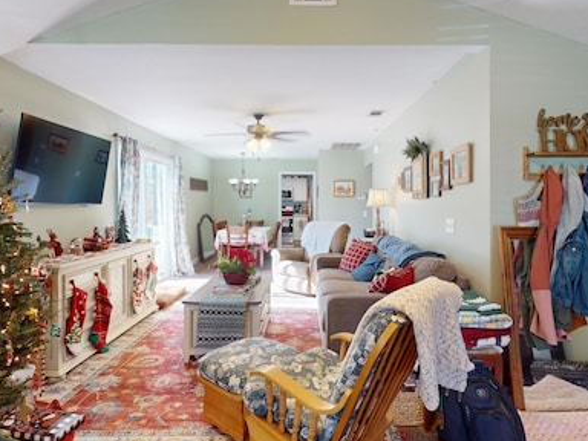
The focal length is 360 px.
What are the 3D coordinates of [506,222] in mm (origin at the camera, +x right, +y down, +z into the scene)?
(1467, 10, 2443)

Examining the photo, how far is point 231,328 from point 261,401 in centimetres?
121

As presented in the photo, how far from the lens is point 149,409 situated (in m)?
2.38

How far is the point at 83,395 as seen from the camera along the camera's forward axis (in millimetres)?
2549

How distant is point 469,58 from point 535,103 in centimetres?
59

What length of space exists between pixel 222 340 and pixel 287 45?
2.28 metres

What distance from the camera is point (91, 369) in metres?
2.92

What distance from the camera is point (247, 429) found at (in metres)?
2.02

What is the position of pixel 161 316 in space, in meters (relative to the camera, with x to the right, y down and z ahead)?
(-1.50, 1.08, 4.22)

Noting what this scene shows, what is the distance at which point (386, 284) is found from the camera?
2.88 m

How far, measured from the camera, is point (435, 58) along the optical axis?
8.84 feet

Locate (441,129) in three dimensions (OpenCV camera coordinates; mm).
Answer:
(1360, -840, 3229)

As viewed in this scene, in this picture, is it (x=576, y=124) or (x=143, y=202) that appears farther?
(x=143, y=202)

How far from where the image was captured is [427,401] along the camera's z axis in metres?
1.40

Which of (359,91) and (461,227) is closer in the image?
(461,227)

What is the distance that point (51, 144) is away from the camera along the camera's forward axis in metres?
3.11

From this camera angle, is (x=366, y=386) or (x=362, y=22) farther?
(x=362, y=22)

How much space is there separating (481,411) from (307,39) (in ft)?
8.18

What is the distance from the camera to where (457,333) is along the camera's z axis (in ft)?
4.97

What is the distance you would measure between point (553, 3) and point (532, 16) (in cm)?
17

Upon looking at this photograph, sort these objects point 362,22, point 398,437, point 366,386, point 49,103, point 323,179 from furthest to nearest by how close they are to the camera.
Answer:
point 323,179
point 49,103
point 362,22
point 398,437
point 366,386

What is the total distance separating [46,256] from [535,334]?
139 inches

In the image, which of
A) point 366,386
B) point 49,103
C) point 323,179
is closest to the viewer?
point 366,386
